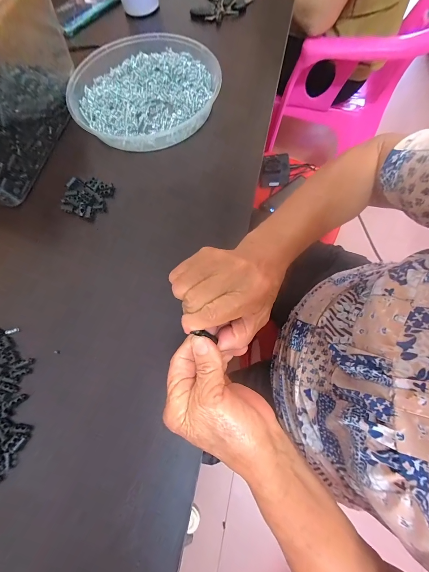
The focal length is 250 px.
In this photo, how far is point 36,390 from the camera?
0.909ft

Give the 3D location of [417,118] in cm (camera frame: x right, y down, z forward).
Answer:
(120.0, -98.9, 146.8)

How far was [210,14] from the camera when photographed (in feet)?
1.62

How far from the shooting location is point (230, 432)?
17.3cm

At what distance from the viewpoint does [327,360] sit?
30.2 centimetres

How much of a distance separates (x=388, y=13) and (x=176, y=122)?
75.8 cm

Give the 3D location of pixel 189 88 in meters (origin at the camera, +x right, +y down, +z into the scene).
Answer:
(-0.042, -0.324, 0.407)

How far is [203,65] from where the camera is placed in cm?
41.0

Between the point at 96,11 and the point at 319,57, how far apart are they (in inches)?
21.46

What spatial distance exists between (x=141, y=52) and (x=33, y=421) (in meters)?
0.57

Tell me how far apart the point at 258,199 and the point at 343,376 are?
544mm

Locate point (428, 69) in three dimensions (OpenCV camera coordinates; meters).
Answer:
(1.045, -1.059, 1.215)

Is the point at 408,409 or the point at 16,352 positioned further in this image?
the point at 16,352

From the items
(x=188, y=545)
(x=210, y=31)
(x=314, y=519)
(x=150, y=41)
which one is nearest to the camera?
(x=314, y=519)

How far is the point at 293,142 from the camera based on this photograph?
1.19 metres

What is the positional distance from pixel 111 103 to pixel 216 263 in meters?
0.40

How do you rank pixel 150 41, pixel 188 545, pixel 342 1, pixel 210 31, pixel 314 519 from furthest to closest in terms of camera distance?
pixel 188 545 → pixel 342 1 → pixel 210 31 → pixel 150 41 → pixel 314 519

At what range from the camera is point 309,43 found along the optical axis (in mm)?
649

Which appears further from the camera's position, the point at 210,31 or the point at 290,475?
the point at 210,31

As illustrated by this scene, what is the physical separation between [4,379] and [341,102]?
1184 millimetres

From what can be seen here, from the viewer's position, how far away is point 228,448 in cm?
17.3

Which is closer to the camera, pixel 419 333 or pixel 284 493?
pixel 284 493

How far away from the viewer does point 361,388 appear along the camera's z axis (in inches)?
9.40
